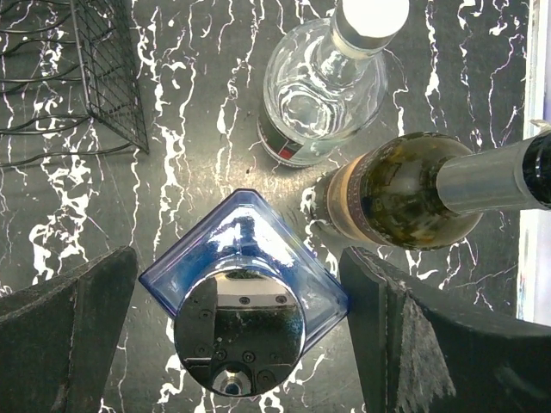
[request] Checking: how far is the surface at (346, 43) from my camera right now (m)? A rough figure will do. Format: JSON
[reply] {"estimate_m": 0.19}
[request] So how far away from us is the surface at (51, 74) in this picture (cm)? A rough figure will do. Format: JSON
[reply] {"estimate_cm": 39}
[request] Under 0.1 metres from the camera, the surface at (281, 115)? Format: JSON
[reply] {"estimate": false}
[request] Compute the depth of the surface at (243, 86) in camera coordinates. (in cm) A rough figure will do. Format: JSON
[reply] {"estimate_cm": 41}
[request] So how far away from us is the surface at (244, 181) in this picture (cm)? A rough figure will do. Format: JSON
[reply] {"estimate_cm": 40}
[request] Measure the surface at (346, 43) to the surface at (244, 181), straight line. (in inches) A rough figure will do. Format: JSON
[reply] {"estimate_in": 9}
